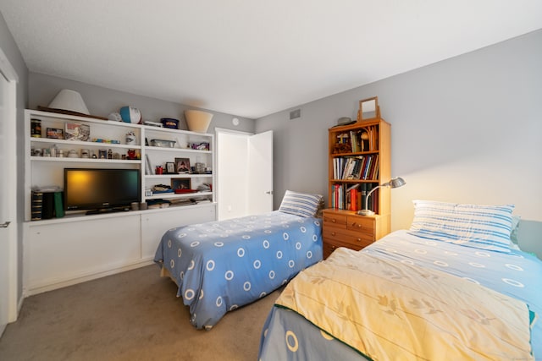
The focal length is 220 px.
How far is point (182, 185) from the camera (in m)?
3.666
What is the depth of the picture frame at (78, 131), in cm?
270.9
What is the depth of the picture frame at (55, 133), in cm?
259.4
